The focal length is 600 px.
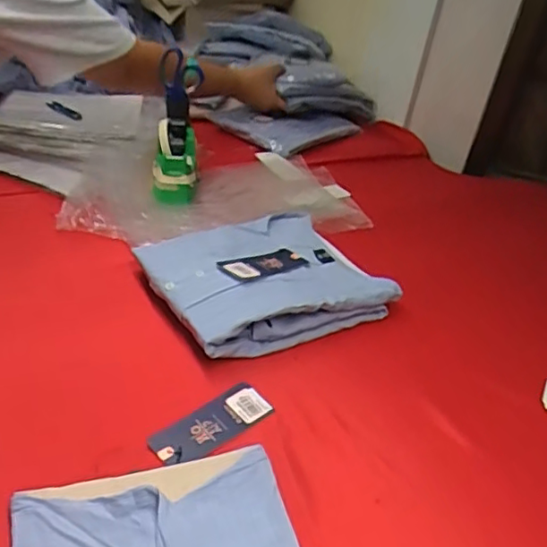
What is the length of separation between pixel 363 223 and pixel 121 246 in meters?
0.368

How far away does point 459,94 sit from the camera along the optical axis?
4.132 ft

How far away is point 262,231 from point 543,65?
0.953 m

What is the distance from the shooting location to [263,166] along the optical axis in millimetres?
1091

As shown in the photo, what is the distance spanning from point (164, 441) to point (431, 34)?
3.314 feet

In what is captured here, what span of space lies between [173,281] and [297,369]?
0.582 ft

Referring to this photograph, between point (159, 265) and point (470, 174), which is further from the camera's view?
point (470, 174)

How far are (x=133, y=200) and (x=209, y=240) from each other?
7.99 inches

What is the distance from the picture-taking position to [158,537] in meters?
0.426

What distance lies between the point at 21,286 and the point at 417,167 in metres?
0.854

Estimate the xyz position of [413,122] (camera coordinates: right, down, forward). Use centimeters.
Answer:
(29.9, -32.3, 129.0)

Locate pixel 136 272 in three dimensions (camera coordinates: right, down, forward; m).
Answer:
(-0.171, -0.001, 0.746)

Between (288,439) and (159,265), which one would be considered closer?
(288,439)

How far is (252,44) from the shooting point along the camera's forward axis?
1.556m

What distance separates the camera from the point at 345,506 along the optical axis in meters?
0.513

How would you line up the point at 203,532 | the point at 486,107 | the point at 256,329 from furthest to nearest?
the point at 486,107, the point at 256,329, the point at 203,532

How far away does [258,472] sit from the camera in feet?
1.671

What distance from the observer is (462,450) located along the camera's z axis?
594 millimetres

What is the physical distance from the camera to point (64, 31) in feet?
2.976

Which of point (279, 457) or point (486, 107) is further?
point (486, 107)

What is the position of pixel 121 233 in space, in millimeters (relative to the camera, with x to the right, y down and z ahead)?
(-213, -56, 836)

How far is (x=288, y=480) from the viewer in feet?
1.715

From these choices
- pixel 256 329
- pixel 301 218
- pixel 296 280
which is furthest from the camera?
pixel 301 218
